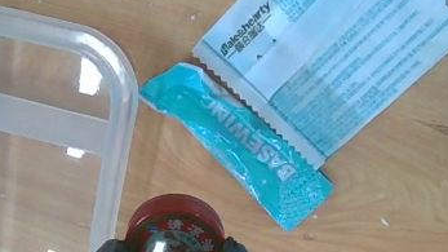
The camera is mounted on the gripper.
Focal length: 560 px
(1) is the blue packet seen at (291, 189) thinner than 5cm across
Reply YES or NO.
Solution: YES
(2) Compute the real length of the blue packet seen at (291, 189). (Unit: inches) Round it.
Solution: 3in
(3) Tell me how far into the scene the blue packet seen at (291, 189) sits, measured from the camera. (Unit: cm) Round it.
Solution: 20cm
